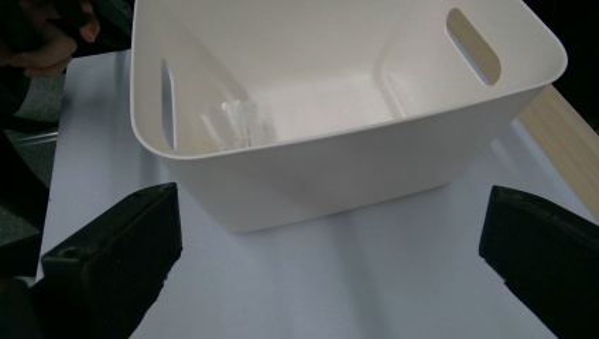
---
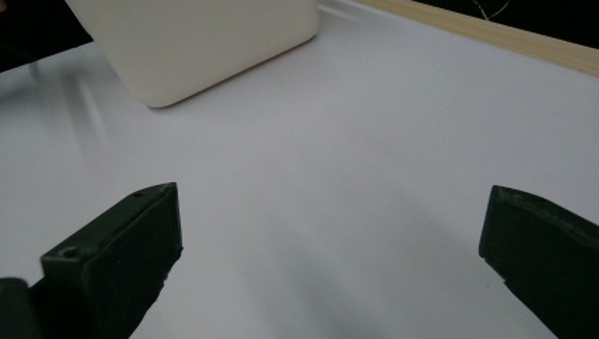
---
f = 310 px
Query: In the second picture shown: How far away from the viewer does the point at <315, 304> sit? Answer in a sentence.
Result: Along the camera's viewing axis, the point at <315, 304> is 17.5 cm out.
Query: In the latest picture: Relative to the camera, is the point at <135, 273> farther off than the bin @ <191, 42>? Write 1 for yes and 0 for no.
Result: 0
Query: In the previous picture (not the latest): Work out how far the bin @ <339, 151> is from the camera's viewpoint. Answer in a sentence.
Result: Looking through the camera, the bin @ <339, 151> is about 17.3 cm away.
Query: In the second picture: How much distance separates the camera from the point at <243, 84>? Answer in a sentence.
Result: The distance from the camera to the point at <243, 84> is 35.0 cm.
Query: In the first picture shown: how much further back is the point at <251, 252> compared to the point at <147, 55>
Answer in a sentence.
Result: With the point at <147, 55> set to zero depth, the point at <251, 252> sits at 6.7 cm.
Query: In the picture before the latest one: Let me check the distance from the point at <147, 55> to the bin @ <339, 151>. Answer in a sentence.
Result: From the point at <147, 55> to the bin @ <339, 151> it is 14.8 cm.
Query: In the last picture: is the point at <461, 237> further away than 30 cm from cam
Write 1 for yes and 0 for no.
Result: 0
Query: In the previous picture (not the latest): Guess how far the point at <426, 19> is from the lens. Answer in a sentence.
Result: From the look of it, the point at <426, 19> is 30.1 cm from the camera.
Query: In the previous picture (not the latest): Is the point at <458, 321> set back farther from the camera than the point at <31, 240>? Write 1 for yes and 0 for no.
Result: 0
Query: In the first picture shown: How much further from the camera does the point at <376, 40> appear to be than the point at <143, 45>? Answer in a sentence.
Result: Along the optical axis, the point at <376, 40> lies beyond the point at <143, 45> by 13.4 cm.
